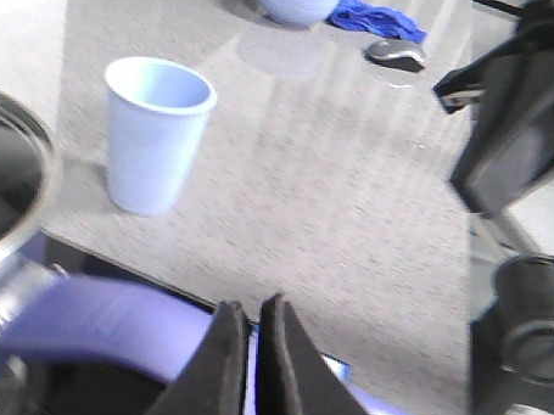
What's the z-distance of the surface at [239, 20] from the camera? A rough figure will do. Approx. 92 cm
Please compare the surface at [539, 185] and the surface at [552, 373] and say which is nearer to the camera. The surface at [539, 185]
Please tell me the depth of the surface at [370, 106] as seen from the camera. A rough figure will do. Approx. 79 cm
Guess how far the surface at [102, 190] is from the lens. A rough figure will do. Approx. 50 cm
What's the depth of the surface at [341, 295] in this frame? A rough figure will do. Approx. 49 cm
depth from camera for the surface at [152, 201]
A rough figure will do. Approx. 49 cm
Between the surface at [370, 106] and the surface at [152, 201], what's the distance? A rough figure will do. Approx. 40 cm
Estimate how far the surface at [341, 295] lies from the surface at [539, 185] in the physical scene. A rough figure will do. Approx. 23 cm
